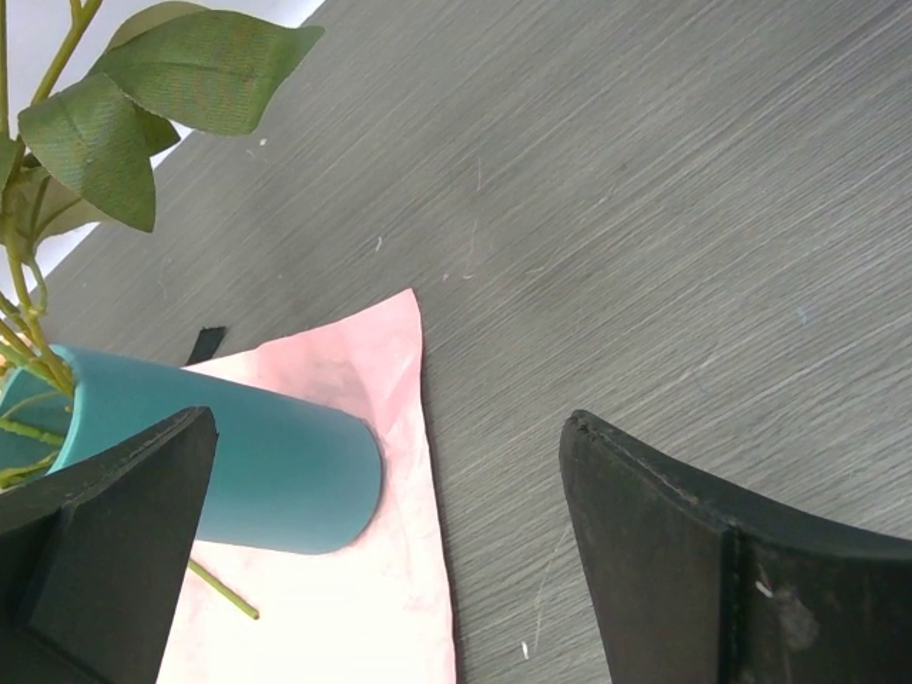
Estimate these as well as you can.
- After a horizontal flip (left swapped with right), which half of the image would the vase @ column 294, row 483 be in, left or right?
- Right
- If the arm must grab whichever item is horizontally nearer the right edge of the image, which does it take, the green stem @ column 22, row 431 or the vase @ column 294, row 483?
- The vase
